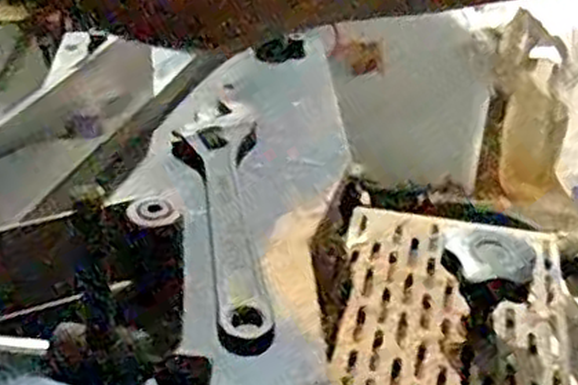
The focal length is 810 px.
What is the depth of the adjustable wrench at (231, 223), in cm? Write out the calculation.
Opposite edges: (217, 119), (260, 354)
Actual size parallel to the image plane ≈ 11.8 cm
Size in the image = √((260 − 217)² + (354 − 119)²) = 239 px
Distance from the camera = focal length × actual size / size in the image = 810 × 11.8 / 239 = 40.0 cm
